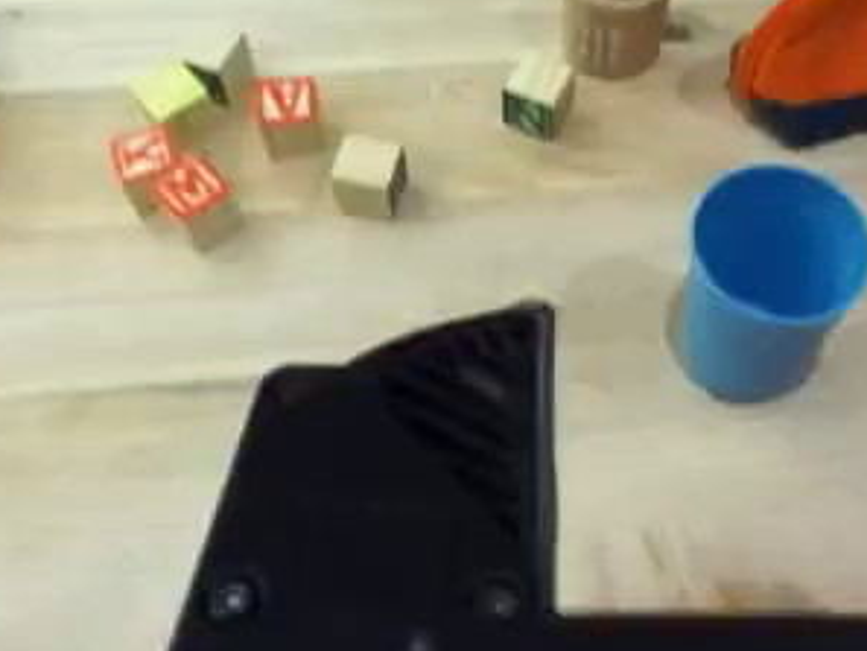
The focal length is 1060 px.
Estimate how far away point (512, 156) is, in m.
0.579
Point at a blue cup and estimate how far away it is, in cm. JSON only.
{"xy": [769, 281], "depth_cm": 50.8}
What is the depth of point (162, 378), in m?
0.504
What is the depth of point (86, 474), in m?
0.479
